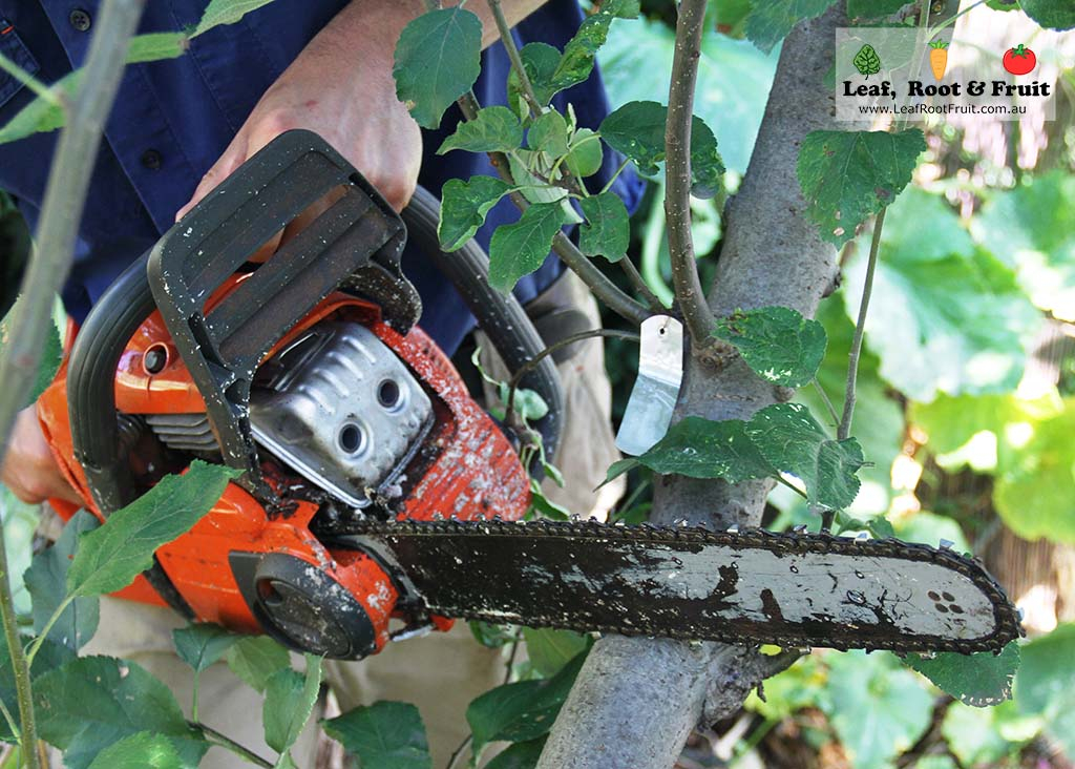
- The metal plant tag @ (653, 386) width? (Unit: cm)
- ~2.7 centimeters
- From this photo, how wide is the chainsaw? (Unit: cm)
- ~24.9 centimeters
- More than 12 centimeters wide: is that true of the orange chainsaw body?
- yes
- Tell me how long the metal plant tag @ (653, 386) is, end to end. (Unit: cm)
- ~8.4 centimeters
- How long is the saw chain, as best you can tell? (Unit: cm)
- ~37.3 centimeters
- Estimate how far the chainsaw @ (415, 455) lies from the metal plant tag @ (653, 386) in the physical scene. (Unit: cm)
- ~16.6 centimeters
